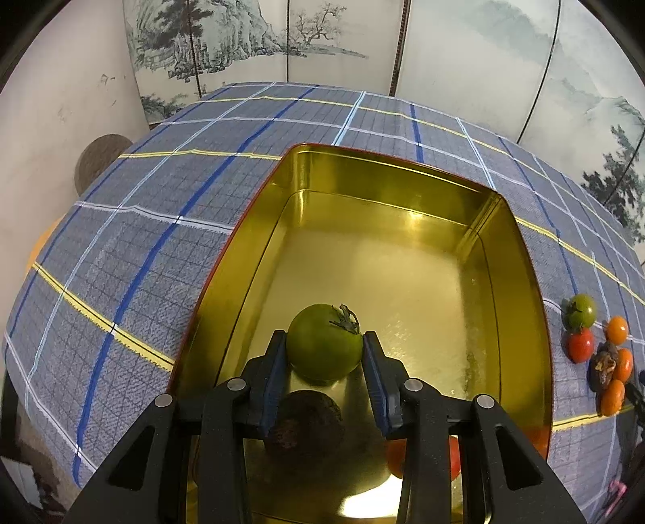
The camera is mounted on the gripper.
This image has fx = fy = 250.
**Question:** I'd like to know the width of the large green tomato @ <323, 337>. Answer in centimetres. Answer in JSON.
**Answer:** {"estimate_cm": 3.4}

